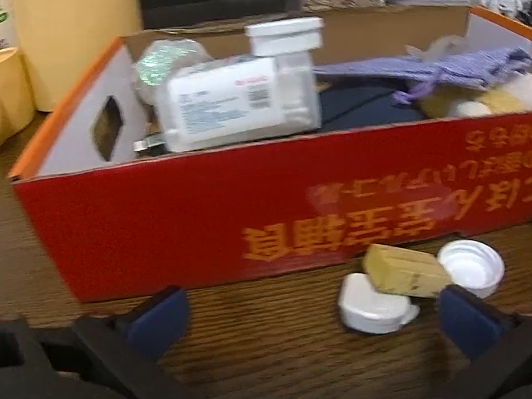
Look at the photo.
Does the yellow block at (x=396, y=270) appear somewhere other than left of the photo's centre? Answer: Yes.
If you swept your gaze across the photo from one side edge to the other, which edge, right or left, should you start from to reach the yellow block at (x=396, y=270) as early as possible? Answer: Right.
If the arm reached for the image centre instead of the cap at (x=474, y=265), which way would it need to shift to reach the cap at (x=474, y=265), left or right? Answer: Right.
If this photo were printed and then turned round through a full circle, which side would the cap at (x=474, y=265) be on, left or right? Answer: Right.
